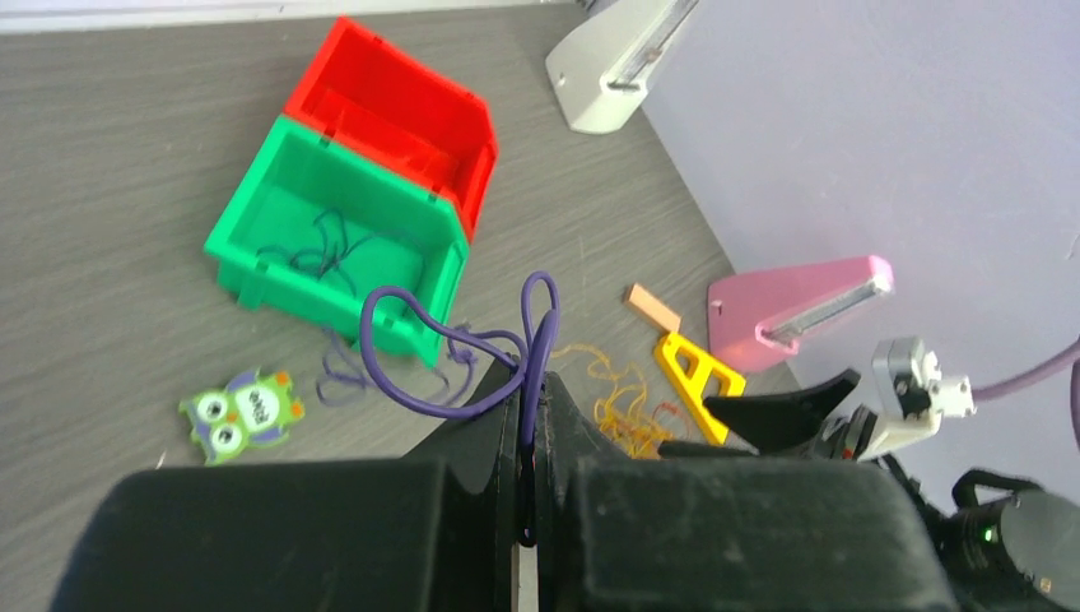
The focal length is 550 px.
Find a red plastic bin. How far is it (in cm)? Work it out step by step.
Pixel: (409, 115)
Edges: (315, 58), (489, 180)
Span in pixels = √((489 - 315)² + (180 - 58)²) = 213 px
Actual span ≈ 18.3 cm
Distance from the camera = focal length × actual span / span in pixels = 550 × 18.3 / 213 = 47.3 cm
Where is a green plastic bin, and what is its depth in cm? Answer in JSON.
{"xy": [274, 244], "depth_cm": 43.6}
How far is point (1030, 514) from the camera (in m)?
0.28
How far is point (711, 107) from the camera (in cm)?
75.2
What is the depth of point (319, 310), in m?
0.41
